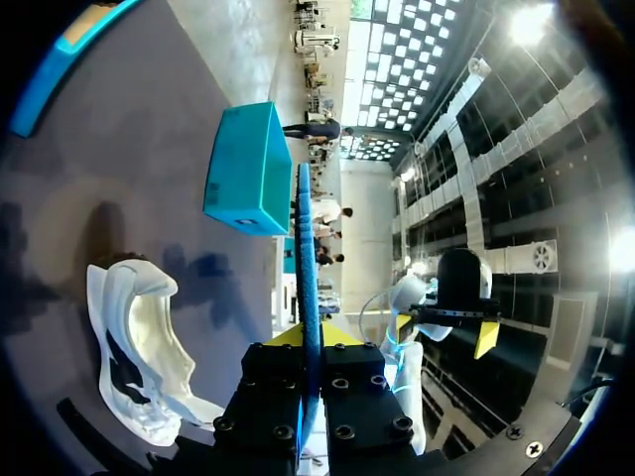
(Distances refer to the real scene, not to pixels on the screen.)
Input: What's the distance between the point at (401, 193) and the point at (185, 211)?
Output: roughly 7.80 metres
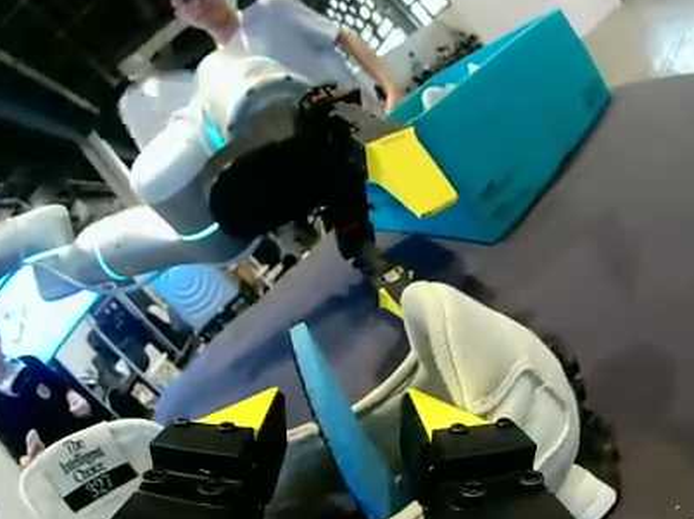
Input: What's the distance between the point at (527, 350) and the point at (458, 256)?
Output: roughly 0.26 metres
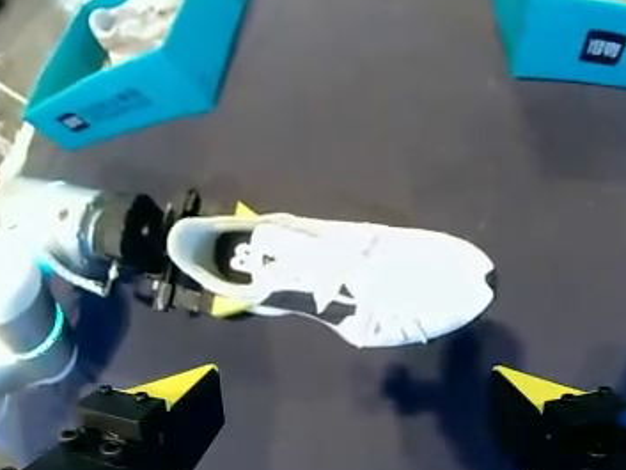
Input: What's the distance between the point at (316, 98) and the empty teal box near (625, 50)?
Output: roughly 0.39 metres
